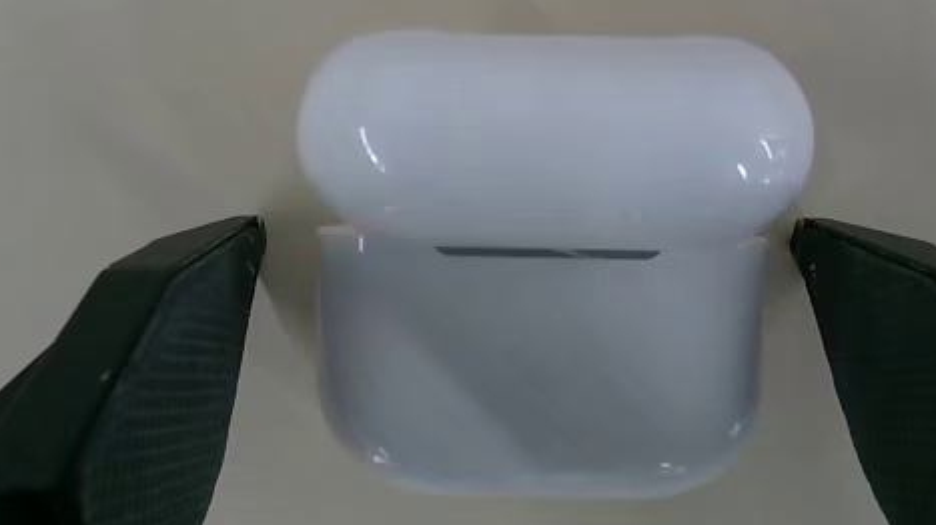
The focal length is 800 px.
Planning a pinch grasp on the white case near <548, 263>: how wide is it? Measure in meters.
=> 0.050 m
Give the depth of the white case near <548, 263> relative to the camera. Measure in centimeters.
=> 8.8 cm
